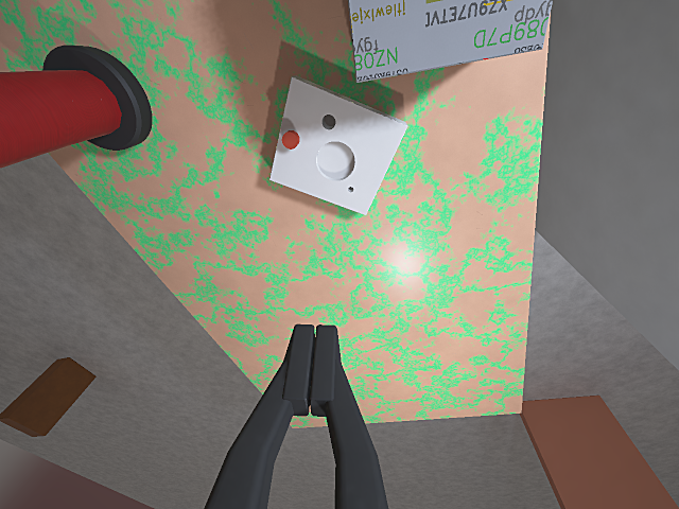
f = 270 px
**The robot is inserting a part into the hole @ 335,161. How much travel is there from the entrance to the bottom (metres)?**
0.007 metres.

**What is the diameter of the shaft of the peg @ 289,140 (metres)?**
0.016 metres.

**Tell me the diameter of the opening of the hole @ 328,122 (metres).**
0.013 metres.

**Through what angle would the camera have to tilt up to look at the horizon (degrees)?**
55 degrees.

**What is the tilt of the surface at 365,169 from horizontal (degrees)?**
0 degrees.

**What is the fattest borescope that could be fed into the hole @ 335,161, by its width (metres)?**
0.040 metres.

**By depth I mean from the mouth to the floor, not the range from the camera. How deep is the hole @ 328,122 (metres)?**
0.019 metres.

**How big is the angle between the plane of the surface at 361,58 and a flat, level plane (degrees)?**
1 degree.

